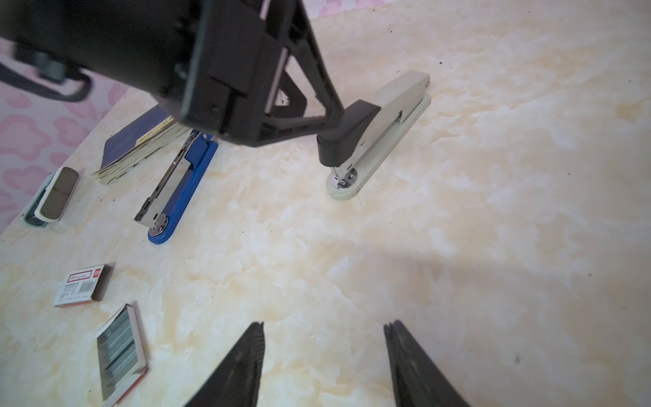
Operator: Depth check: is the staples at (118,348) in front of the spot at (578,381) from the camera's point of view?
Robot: no
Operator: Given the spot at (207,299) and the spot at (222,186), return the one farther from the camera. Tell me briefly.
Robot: The spot at (222,186), I'd say.
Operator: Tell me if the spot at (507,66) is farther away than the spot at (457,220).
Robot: yes
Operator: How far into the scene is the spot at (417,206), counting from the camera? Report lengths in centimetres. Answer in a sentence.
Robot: I'd say 20.9 cm.
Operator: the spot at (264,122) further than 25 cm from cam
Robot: no
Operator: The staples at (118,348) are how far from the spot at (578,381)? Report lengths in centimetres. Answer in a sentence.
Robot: My estimate is 36.9 cm.
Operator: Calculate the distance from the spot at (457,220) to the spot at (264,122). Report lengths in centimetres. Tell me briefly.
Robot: Straight line: 17.2 cm.
